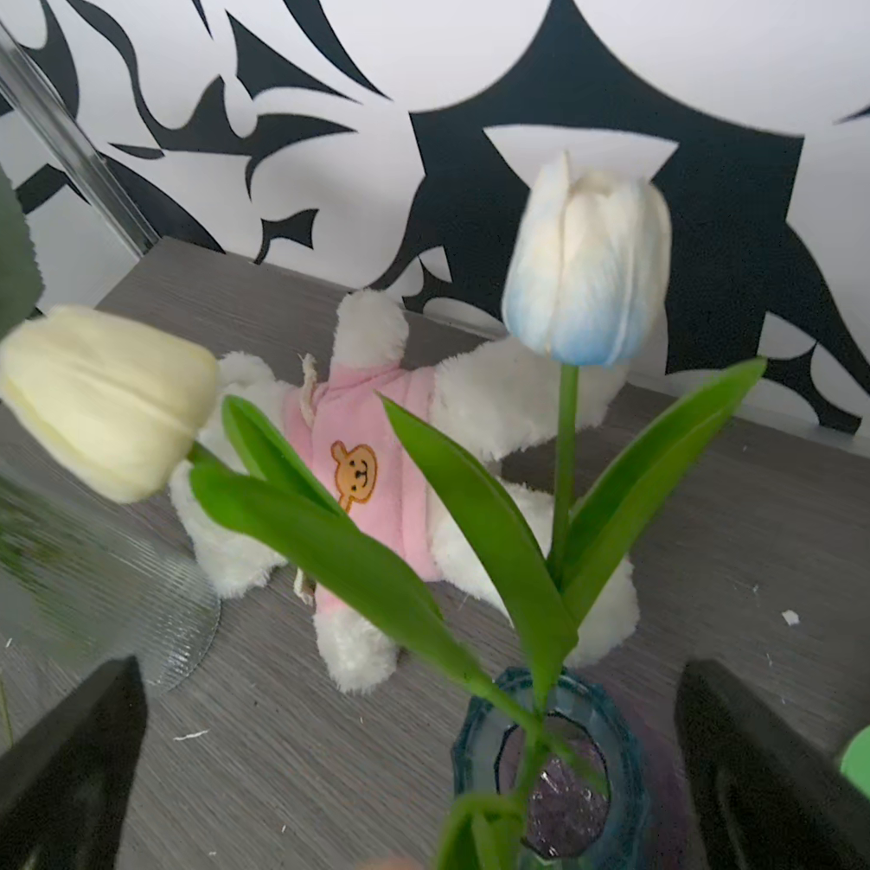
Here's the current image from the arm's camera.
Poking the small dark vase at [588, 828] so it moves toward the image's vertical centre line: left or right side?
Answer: right
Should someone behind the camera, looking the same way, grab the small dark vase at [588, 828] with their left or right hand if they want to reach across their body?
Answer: left
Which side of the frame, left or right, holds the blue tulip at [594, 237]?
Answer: right
